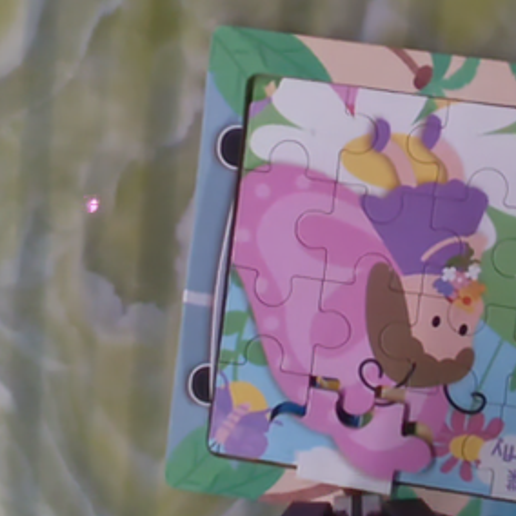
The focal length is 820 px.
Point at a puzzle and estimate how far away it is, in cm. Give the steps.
Location: (420, 257)
Edges: (405, 481), (456, 57)
Apparent size = √((456 − 405)² + (481 − 57)²) = 427 px
Physical size ≈ 13.4 cm
Distance from the camera = focal length × physical size ÷ apparent size = 820 × 13.4 ÷ 427 = 25.7 cm
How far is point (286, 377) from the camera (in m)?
0.263
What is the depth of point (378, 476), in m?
0.264
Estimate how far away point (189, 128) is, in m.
0.261
